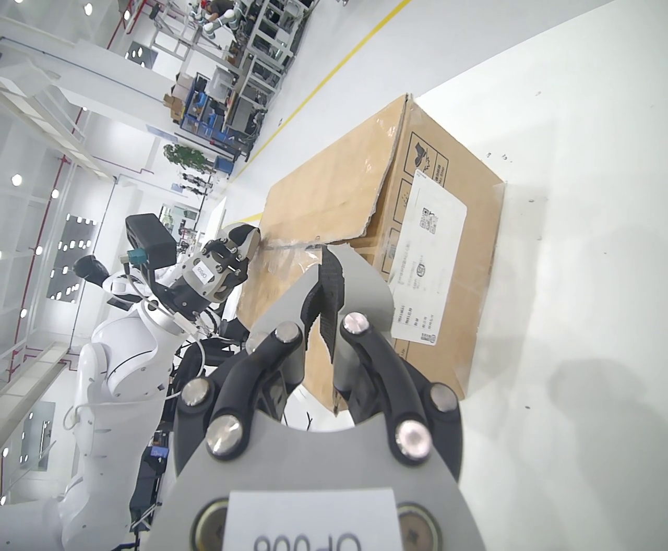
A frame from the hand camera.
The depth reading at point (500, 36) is 3.2 ft.
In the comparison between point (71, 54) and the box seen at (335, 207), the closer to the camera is the box seen at (335, 207).
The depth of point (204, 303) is 1.1 ft.
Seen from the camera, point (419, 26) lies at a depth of 4.8 ft.
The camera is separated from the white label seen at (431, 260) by 0.7 ft.
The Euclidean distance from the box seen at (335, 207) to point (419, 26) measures 6.7 ft.
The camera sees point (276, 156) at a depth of 11.2 ft.
